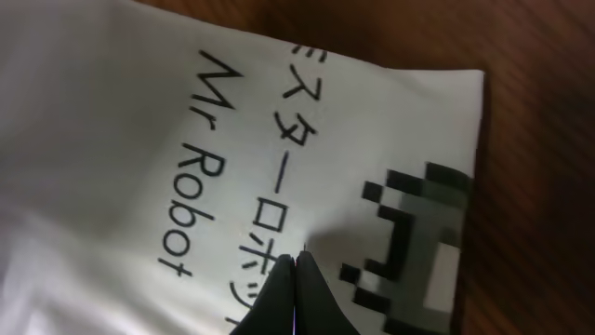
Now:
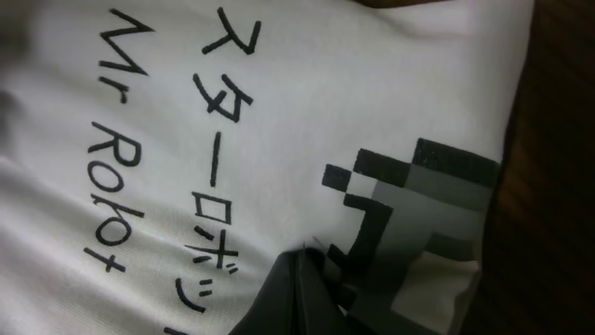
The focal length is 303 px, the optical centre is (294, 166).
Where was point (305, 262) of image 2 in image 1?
on the gripper
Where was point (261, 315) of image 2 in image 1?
on the gripper
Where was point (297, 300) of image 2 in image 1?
on the gripper
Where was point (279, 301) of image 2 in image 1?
on the gripper
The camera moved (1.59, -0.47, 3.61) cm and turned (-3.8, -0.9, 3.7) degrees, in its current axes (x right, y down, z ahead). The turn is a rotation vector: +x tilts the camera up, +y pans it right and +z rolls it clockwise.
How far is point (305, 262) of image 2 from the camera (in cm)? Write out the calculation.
Match in image 1: it moves with the camera, so can't triangulate
Depth ≈ 8.3 cm
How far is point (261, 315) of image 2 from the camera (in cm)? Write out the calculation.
Match in image 1: it moves with the camera, so can't triangulate
Depth ≈ 5.9 cm
